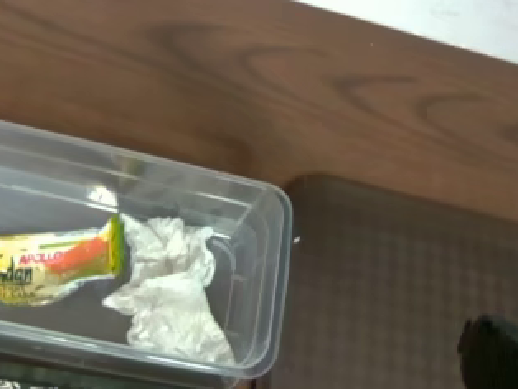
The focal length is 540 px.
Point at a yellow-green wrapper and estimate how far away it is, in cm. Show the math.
Location: (23, 269)
Opposite edges: (32, 235), (42, 303)
Size in the image = √((42 − 32)² + (303 − 235)²) = 69 px
Real size ≈ 5.4 cm
Depth = focal length × real size ÷ size in the image = 540 × 5.4 ÷ 69 = 42.3 cm
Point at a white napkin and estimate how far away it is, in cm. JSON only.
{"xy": [162, 300], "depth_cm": 39.8}
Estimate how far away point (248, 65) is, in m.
0.57
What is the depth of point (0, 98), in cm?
49.8
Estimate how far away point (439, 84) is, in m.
0.61
